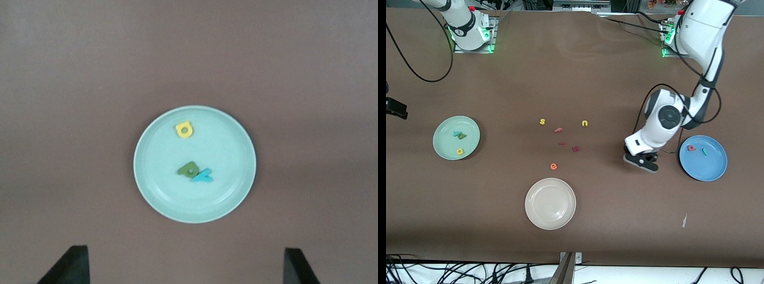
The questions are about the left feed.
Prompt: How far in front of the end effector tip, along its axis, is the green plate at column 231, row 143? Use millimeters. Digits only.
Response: 390

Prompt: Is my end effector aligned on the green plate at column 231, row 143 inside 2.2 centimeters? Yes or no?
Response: No.

